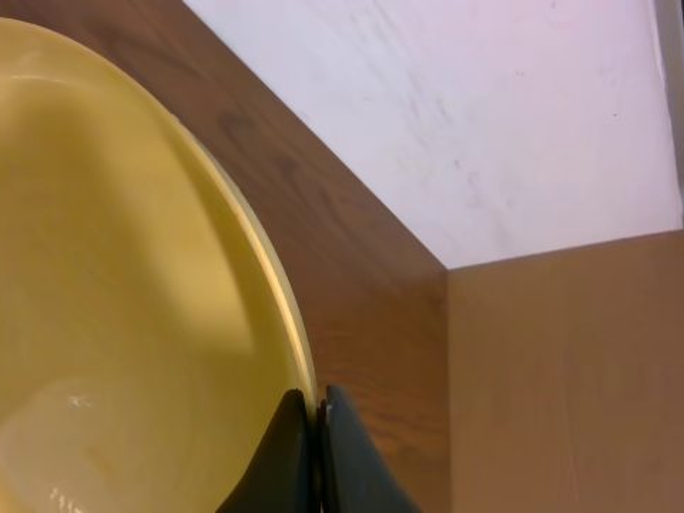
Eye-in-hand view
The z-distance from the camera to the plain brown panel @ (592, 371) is 696 mm.
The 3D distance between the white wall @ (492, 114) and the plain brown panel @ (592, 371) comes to 404 mm.
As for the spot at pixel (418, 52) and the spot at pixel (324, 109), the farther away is the spot at pixel (324, 109).
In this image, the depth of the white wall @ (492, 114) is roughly 555 mm.
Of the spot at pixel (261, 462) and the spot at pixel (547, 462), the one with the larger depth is the spot at pixel (547, 462).
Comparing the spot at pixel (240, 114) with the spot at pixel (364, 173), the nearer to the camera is the spot at pixel (240, 114).
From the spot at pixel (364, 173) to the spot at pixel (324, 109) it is 129 mm.
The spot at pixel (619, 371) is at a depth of 680 mm.
